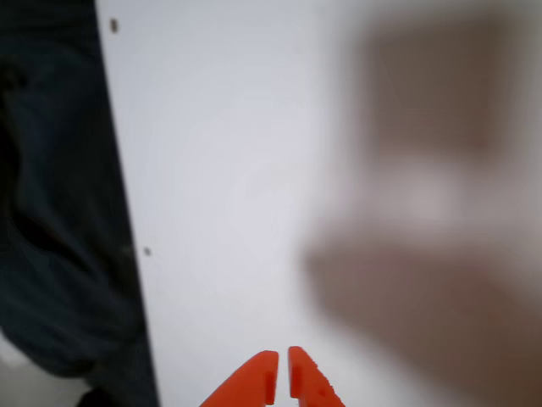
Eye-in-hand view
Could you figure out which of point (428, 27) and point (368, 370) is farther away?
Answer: Looks like point (368, 370).
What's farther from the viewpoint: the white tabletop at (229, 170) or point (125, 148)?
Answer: Point (125, 148) is further.
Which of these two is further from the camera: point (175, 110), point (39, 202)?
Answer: Farther: point (39, 202)
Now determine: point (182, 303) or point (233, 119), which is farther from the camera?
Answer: The more distant is point (182, 303).
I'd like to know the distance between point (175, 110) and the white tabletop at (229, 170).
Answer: They're about 0.044 m apart.
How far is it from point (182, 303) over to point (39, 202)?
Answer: I'd say 0.223 m.
